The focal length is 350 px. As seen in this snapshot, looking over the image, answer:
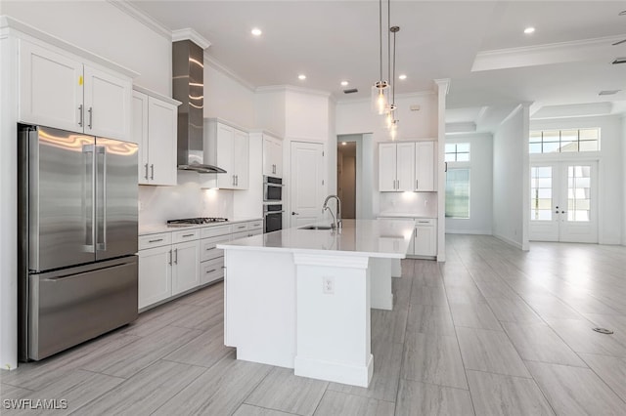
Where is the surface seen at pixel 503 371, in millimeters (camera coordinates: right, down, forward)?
(1264, 1089, 2293)

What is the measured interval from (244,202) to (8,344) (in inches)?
147

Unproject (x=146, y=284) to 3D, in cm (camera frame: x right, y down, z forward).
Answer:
(-165, 76, 342)

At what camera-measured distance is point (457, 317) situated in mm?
3355

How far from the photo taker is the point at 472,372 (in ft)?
7.48

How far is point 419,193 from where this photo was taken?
23.3 ft

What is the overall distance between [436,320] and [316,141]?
14.3 feet

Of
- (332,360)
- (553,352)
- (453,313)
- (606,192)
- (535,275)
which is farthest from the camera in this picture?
(606,192)

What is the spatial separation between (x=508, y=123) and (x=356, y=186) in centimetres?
463

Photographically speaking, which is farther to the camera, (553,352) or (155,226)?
(155,226)

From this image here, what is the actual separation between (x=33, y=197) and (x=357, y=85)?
5424mm

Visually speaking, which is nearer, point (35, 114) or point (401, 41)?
point (35, 114)

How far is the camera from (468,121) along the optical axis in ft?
34.4

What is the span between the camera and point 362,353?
2109 millimetres

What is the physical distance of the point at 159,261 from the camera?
3.59 m

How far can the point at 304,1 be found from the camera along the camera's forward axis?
3.73 meters

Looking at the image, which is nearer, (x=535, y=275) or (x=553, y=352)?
(x=553, y=352)

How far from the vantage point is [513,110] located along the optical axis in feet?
27.5

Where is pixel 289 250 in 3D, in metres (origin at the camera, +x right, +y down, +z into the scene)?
(-0.15, 0.27, 2.18)

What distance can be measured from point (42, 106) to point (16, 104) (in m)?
0.17

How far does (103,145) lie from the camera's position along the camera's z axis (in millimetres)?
2754

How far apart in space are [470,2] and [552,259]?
17.1 feet

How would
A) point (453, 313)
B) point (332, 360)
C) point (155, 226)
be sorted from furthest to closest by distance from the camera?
point (155, 226) > point (453, 313) > point (332, 360)
